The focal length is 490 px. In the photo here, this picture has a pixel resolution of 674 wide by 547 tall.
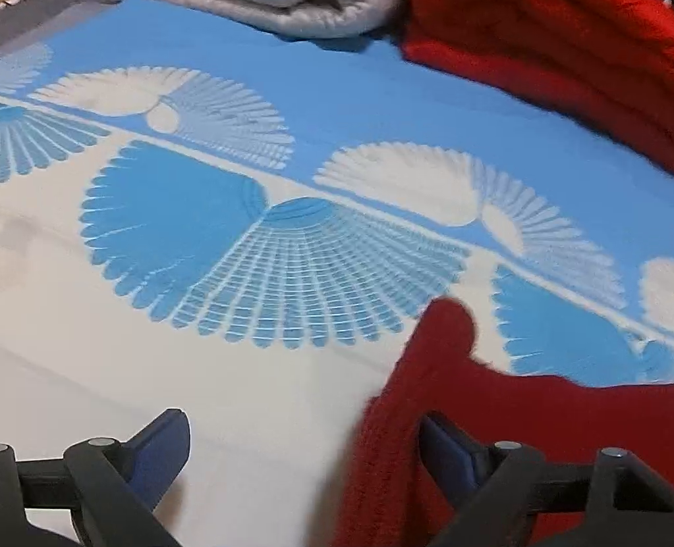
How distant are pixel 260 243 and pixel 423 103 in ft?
1.120

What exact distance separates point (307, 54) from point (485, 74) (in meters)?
0.260

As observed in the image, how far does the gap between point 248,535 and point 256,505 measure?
0.049 feet

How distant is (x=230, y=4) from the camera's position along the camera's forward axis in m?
0.634

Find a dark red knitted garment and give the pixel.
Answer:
(553, 440)

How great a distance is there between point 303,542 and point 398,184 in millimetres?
295

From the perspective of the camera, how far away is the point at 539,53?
62.5cm

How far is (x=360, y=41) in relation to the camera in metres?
0.683

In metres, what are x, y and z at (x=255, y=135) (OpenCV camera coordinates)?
(-0.070, -0.120, 0.415)

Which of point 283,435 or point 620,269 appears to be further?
point 620,269

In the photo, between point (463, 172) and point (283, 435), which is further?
point (463, 172)

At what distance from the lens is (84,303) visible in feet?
0.817

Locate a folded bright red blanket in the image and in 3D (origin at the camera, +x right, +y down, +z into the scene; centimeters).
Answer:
(572, 39), at (33.1, -33.0, 57.8)

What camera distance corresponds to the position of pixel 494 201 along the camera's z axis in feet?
1.397

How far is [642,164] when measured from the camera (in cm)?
65.5

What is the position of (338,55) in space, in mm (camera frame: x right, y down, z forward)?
(5, -293, 621)

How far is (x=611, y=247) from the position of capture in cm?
43.1

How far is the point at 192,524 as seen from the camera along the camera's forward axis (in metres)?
0.181

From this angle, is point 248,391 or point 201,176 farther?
point 201,176
